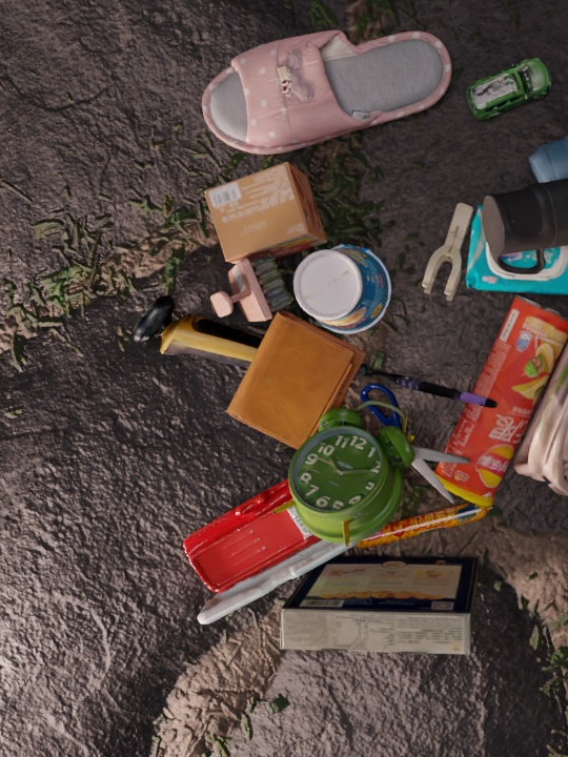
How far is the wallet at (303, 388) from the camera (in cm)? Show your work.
Opposite edges: (322, 329), (268, 436)
Real size across the view: about 12.8 cm
Apparent size = sqrt((322 - 268)^2 + (436 - 329)^2) = 120 px
Focal length: about 970 px
Distance = focal length * real size / apparent size = 970 * 12.8 / 120 = 103.5 cm
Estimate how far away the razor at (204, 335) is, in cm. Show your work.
Opposite edges: (143, 314), (252, 361)
Real size across the view: about 13.0 cm
Apparent size = sqrt((252 - 143)^2 + (361 - 314)^2) = 119 px
Distance = focal length * real size / apparent size = 970 * 13.0 / 119 = 106.0 cm
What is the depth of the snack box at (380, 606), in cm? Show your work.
Opposite edges: (283, 606), (472, 611)
Real size across the view: about 19.3 cm
Apparent size = sqrt((472 - 283)^2 + (611 - 606)^2) = 189 px
Distance = focal length * real size / apparent size = 970 * 19.3 / 189 = 99.1 cm
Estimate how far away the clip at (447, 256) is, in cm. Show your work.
Opposite edges: (458, 203), (429, 294)
Real size across the view: about 10.0 cm
Apparent size = sqrt((458 - 429)^2 + (294 - 203)^2) = 96 px
Distance = focal length * real size / apparent size = 970 * 10.0 / 96 = 101.0 cm
